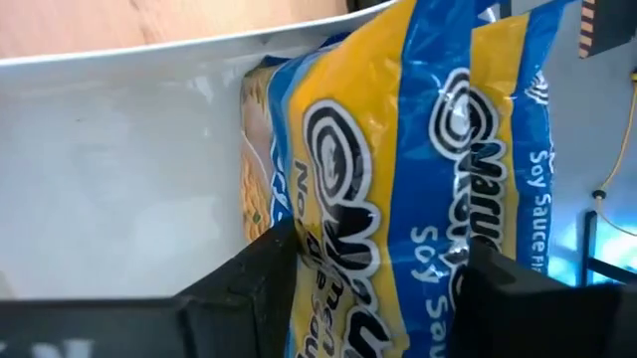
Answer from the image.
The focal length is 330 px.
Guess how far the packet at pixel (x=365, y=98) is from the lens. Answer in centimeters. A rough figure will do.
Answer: Around 6 cm.
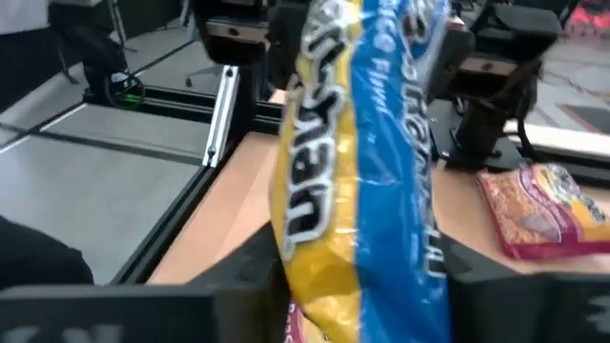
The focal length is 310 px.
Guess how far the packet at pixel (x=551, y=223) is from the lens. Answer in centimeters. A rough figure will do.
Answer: Around 32 cm.
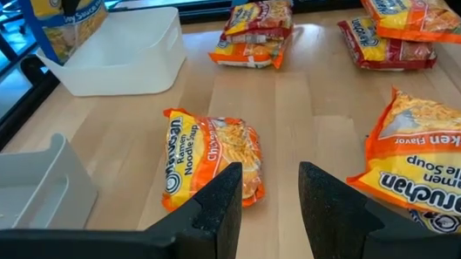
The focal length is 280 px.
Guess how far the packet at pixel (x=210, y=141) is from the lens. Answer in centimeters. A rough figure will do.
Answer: Around 29 cm.
